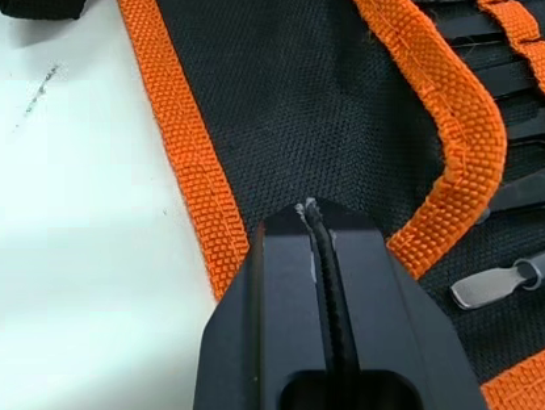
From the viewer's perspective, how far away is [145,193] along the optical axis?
106 mm

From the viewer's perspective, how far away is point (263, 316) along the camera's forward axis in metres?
0.065

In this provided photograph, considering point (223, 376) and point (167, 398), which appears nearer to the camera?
point (223, 376)

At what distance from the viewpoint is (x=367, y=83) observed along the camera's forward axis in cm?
12.3

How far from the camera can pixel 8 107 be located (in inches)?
4.38

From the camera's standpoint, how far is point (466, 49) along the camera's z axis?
0.431ft

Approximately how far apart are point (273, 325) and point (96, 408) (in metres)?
0.043

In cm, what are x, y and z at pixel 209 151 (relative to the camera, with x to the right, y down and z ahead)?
(-1.4, -1.2, 11.2)

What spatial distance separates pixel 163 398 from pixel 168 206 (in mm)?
37

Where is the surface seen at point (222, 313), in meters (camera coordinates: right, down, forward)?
(-0.007, 0.014, 0.070)

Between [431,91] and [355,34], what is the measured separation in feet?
0.095

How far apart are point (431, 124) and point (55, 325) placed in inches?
3.36

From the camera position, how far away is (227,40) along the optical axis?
0.127 m

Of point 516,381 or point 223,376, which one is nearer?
point 223,376

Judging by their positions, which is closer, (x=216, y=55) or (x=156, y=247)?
(x=156, y=247)

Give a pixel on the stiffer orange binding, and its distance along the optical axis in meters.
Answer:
[167, 107], 0.116 meters

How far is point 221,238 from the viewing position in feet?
0.341

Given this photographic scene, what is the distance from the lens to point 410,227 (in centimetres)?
10.5
